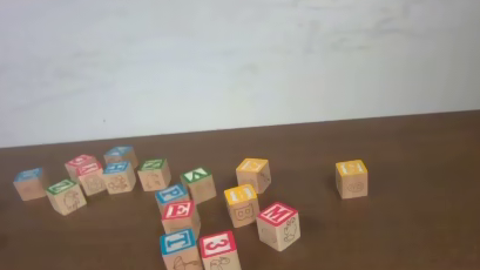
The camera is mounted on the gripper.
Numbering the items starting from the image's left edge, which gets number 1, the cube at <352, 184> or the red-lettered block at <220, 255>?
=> the red-lettered block
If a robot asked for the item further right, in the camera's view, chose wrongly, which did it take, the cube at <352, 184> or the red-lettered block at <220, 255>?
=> the red-lettered block
